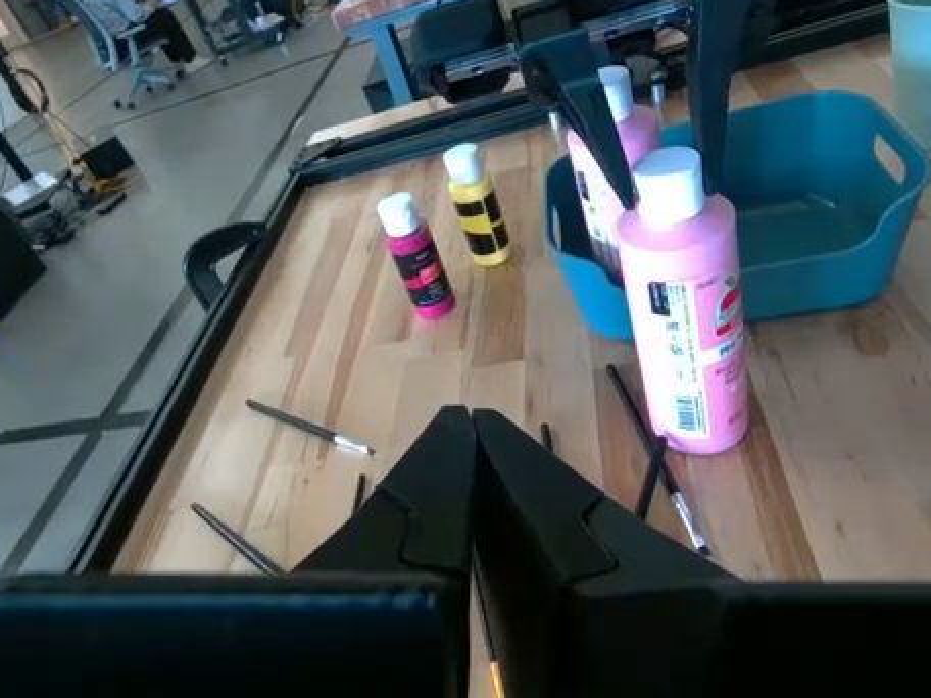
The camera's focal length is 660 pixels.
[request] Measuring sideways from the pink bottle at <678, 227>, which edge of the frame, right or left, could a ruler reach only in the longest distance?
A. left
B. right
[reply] A
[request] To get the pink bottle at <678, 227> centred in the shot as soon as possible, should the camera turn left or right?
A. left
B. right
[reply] B
